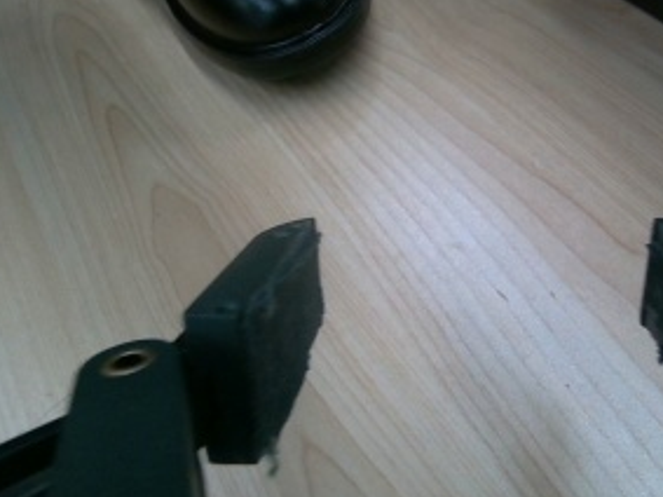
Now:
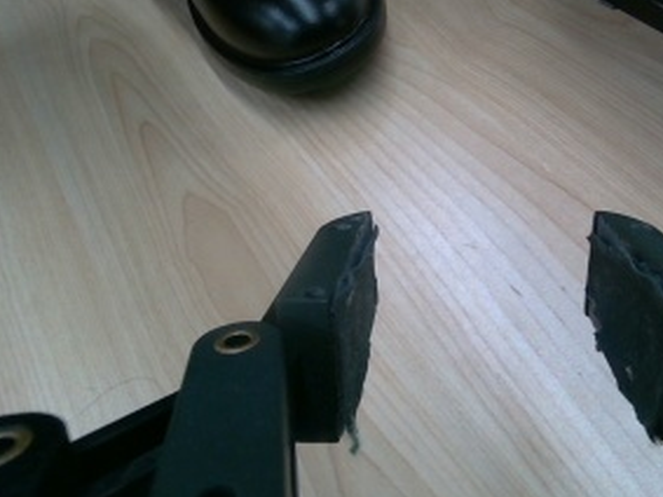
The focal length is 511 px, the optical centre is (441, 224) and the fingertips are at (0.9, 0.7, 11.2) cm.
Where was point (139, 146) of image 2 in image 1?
[105, 132]
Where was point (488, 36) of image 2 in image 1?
[479, 21]
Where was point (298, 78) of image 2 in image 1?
[277, 62]
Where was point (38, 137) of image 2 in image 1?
out of view
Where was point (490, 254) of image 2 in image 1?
[476, 255]
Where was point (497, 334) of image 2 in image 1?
[482, 341]
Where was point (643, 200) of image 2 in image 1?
[637, 200]
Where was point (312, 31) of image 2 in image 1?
[290, 13]
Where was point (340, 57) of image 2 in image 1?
[321, 41]
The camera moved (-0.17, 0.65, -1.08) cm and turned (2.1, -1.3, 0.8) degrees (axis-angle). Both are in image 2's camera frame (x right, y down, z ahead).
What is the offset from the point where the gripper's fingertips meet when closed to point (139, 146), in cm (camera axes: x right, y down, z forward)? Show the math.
Match in image 1: (105, 132)
Lens distortion: small
Without the rotation = (105, 132) rotated by (-2.1, 1.3, -0.8) degrees = (122, 157)
Parallax in x = 122 - 139 = -17 px
Pixels from centre = 122 - 441 = -319 px
Depth = (focal length * move right - pixels from centre * move ahead) / parallax = (511 * (-0.17) - (-319) * (-1.08)) / (-17) = (-86.87 - 344.52) / (-17) = -431.39 / (-17) = 25.4 cm
Right of the camera ~ -15.2 cm
Down from the camera ~ -3.9 cm
From the fingertips = (right, down, depth) - fingertips = (-15.2, -3.9, 25.4) - (0.9, 0.7, 11.2) = (-16.1, -4.6, 14.2) cm
Between the fingers? no
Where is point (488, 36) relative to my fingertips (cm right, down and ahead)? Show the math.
Match in image 1: (479, 21)
Lens distortion: small
Without the rotation = (479, 21) rotated by (-2.1, 1.3, -0.8) degrees = (487, 41)
Parallax in y = 41 - 36 = 5 px, too small to triangulate
Depth ~ 26.3 cm
Right of the camera = (x - centre x) * depth / focal length = (488 - 441) * 26.3 / 511 = 2.4 cm
Down from the camera = (y - centre y) * depth / focal length = (36 - 224) * 26.3 / 511 = -9.7 cm
From the fingertips = (right, down, depth) - fingertips = (2.4, -9.7, 26.3) - (0.9, 0.7, 11.2) = (1.5, -10.4, 15.1) cm
Between the fingers? no
